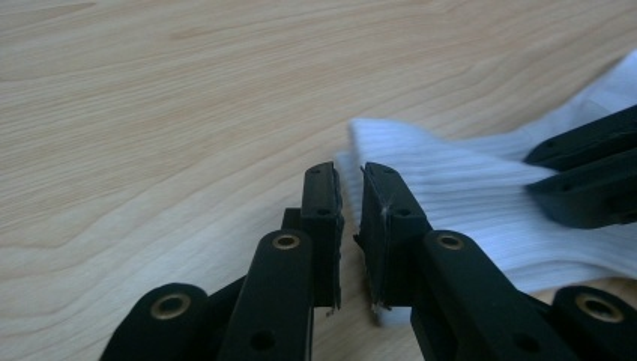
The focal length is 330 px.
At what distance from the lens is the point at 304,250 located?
67mm

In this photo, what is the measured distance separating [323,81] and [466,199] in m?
0.102

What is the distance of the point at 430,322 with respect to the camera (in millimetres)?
64

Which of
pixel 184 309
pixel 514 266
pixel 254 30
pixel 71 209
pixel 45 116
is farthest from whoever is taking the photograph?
pixel 254 30

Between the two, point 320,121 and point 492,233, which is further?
point 320,121

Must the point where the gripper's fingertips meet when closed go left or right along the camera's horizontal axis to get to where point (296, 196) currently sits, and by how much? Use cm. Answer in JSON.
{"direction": "left", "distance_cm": 1.9}

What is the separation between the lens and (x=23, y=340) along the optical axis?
0.360ft

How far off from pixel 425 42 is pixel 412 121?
6.5 centimetres

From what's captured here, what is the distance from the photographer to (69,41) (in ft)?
0.612

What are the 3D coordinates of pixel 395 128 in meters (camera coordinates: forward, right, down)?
(0.120, 0.028, -0.019)

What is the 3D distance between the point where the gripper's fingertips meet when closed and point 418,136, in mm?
38

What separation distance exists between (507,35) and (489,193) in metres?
0.151

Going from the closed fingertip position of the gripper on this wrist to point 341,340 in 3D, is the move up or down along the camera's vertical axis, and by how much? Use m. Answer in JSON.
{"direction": "down", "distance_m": 0.048}

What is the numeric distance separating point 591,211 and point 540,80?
0.118 m

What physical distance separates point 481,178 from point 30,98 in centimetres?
21.1

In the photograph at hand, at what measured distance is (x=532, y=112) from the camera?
0.171 meters

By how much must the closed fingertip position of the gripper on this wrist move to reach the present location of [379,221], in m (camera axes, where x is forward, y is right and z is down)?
(-0.035, 0.005, 0.002)

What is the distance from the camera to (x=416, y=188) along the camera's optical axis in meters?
0.110

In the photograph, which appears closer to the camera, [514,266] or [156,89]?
[514,266]

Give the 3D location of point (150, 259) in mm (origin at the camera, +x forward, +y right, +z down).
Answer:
(125, -64, 30)

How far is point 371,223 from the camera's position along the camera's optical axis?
0.085m

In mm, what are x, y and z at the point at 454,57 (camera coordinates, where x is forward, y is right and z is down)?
(192, 80, -73)

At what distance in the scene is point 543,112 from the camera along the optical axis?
6.75 inches

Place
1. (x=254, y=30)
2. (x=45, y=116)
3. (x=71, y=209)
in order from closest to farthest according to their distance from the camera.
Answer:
(x=71, y=209), (x=45, y=116), (x=254, y=30)

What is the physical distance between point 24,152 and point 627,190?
0.739 feet

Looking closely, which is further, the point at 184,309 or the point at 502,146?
the point at 502,146

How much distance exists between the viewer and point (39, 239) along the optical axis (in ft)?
0.417
